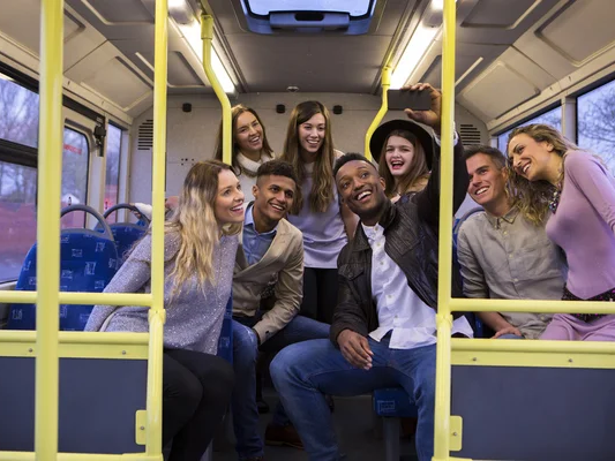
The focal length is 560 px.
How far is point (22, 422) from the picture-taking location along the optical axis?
1.72 m

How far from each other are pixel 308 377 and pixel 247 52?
2903 millimetres

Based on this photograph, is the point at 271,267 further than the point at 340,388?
Yes

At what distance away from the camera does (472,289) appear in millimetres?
2626

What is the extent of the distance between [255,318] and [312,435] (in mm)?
888

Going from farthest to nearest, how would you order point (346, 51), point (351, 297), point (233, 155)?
point (346, 51) > point (233, 155) > point (351, 297)

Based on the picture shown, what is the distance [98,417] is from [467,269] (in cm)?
171

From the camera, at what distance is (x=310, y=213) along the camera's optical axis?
3.23 metres

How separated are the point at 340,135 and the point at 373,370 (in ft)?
13.6

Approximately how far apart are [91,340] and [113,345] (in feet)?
0.22

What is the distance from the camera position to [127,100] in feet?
18.6

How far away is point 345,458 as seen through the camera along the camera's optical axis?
2.71 metres

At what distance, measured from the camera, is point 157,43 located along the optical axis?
1.66 metres

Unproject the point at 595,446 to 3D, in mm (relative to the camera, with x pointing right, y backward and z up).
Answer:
(890, -1759, -668)

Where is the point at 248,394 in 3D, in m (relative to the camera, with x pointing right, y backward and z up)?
(-0.28, -2.63, -0.77)

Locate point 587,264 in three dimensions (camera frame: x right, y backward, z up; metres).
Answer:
(1.03, -2.10, -0.13)

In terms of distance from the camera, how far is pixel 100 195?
548cm

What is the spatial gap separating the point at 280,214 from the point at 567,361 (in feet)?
4.93

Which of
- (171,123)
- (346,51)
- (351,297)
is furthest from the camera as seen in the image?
(171,123)

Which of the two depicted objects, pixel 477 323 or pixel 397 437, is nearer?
pixel 397 437

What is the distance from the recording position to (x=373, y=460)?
107 inches

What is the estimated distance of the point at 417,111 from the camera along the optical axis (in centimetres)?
181

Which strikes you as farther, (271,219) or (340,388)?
(271,219)
